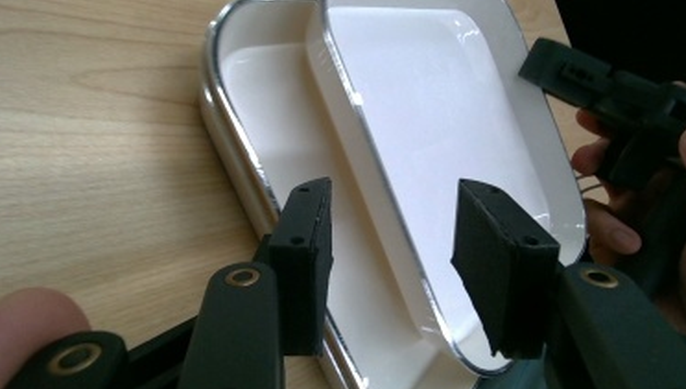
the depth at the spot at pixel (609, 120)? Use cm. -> 20.0 cm
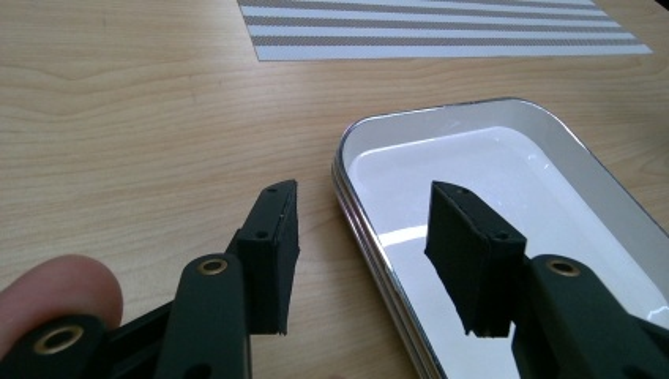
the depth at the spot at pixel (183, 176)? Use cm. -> 16.1 cm
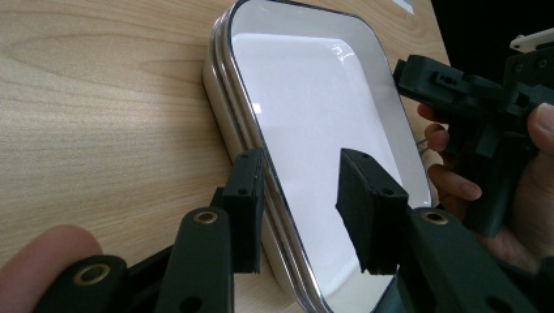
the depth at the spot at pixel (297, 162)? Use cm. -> 15.7 cm
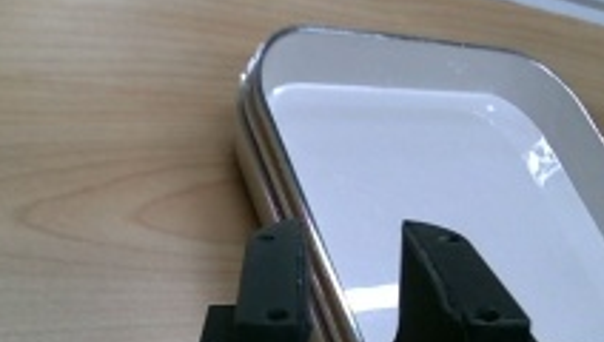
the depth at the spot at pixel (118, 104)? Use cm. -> 18.1 cm
